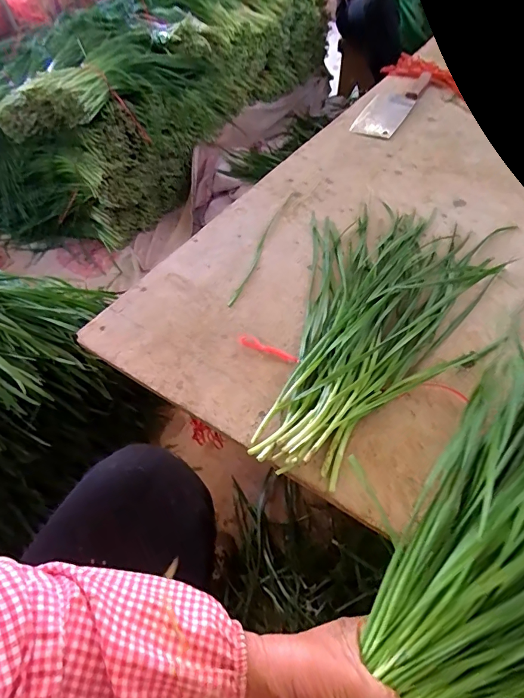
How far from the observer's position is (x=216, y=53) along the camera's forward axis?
1.151m

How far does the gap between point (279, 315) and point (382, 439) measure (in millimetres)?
198

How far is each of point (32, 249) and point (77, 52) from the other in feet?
1.810

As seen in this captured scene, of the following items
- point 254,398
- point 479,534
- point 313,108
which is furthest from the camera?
point 313,108

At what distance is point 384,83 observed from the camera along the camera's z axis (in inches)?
36.27

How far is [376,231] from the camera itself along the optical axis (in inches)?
24.76

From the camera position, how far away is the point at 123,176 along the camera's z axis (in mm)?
1111

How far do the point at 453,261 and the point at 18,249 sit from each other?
122.2 cm

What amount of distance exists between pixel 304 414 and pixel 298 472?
5.7cm

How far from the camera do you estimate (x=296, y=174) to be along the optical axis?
2.365 feet

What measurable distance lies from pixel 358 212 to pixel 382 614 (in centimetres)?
54.6

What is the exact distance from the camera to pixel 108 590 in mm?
282

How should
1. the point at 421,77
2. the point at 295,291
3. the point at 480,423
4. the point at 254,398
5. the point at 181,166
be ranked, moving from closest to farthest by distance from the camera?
1. the point at 480,423
2. the point at 254,398
3. the point at 295,291
4. the point at 421,77
5. the point at 181,166

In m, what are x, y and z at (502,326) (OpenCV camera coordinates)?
(0.292, -0.027, 0.506)

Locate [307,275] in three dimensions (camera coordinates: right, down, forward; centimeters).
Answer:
(6.3, -10.2, 57.7)

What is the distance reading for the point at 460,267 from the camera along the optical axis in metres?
0.558

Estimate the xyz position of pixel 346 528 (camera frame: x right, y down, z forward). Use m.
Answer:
(0.141, 0.301, 0.696)

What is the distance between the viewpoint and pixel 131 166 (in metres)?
1.118

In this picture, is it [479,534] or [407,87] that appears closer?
[479,534]

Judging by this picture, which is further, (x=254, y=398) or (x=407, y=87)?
(x=407, y=87)

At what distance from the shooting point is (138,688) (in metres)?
0.255

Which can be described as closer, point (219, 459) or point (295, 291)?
point (295, 291)

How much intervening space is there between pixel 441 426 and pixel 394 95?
77.0cm
